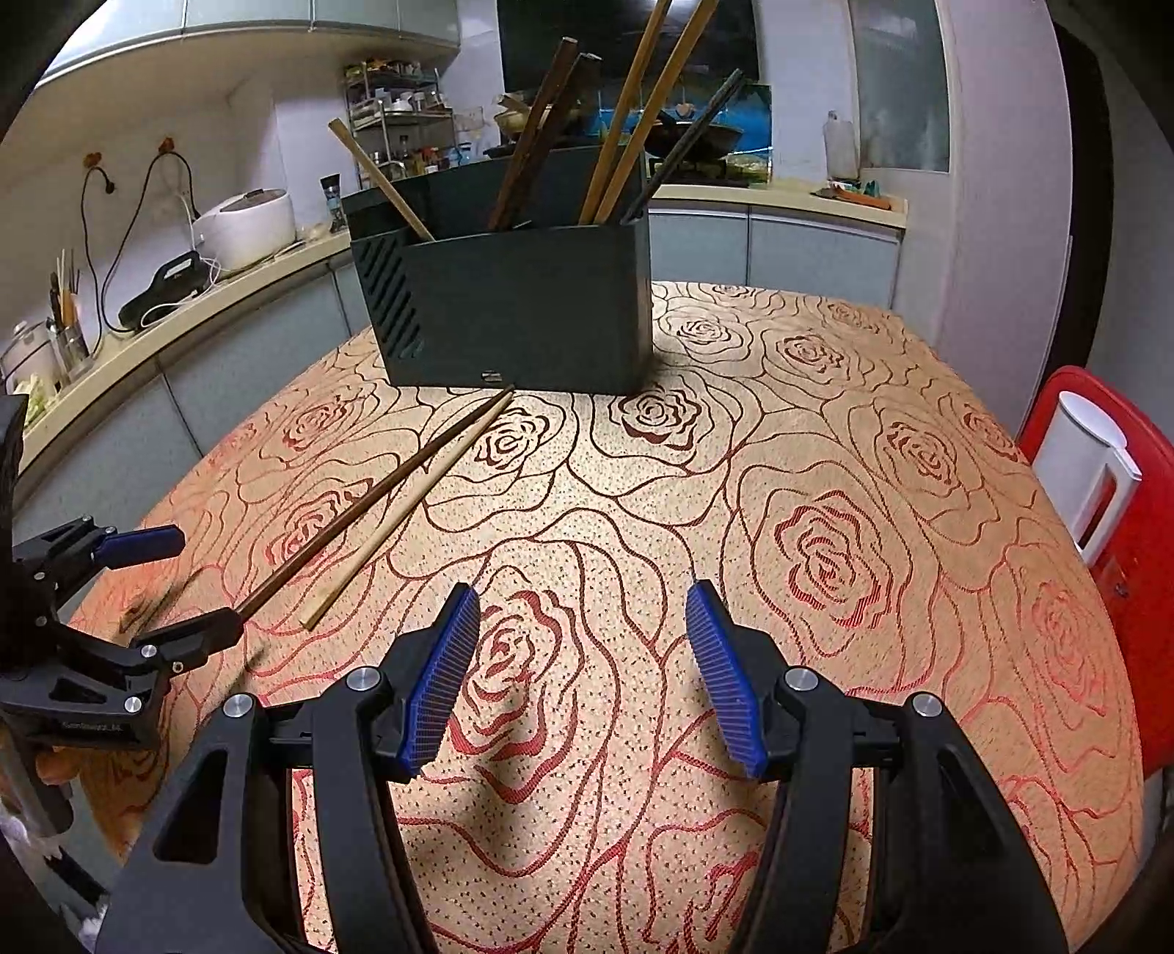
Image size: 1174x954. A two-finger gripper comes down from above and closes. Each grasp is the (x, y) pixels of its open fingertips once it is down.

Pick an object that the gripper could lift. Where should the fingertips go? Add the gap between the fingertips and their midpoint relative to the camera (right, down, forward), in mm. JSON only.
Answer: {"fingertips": [[351, 495], [393, 519]], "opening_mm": 40, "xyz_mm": [-112, 13, 220]}

